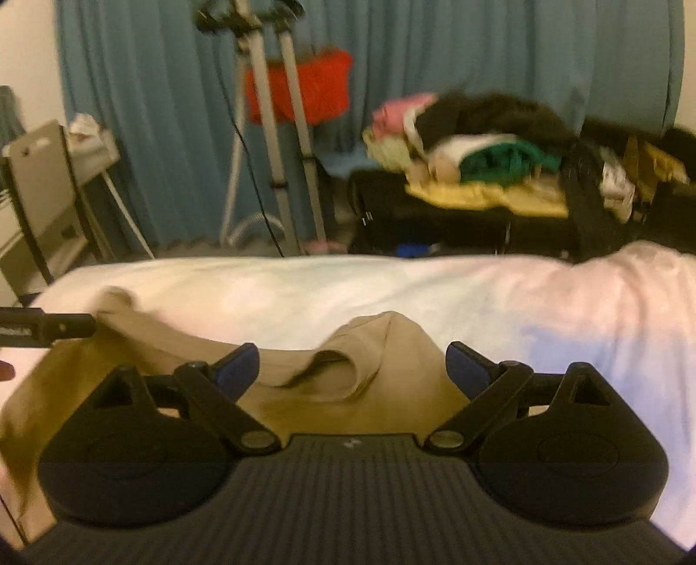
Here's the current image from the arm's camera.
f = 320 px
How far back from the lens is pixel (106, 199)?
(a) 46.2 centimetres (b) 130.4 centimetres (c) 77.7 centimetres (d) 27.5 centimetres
b
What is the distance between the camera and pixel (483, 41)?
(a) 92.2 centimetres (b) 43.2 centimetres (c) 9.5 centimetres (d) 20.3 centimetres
a
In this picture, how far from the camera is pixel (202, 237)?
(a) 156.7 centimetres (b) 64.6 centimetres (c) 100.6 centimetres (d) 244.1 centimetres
a
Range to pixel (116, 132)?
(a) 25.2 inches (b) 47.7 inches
b
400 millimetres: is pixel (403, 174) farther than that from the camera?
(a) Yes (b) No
a
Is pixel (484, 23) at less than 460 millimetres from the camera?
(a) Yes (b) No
b
